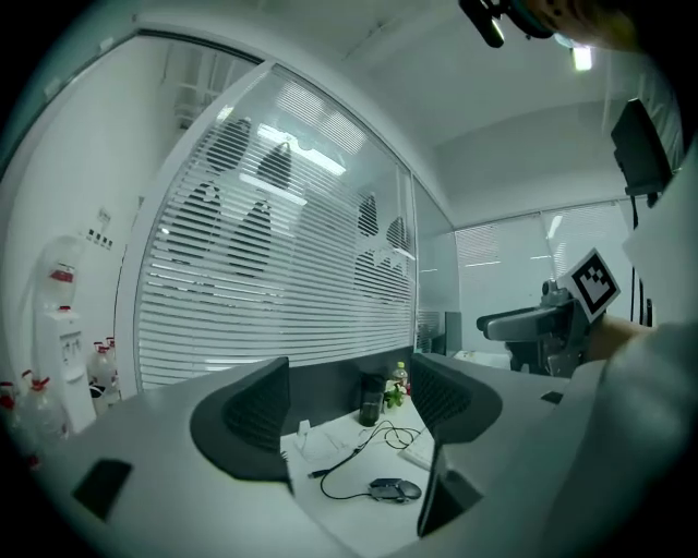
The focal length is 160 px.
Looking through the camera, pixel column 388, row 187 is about 98.4 cm away.
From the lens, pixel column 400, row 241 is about 102.9 cm away.
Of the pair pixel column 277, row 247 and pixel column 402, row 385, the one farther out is pixel column 402, row 385.
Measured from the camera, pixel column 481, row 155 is 158.7 cm away.
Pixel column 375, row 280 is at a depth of 82.6 cm.
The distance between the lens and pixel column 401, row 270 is 100.2 cm.
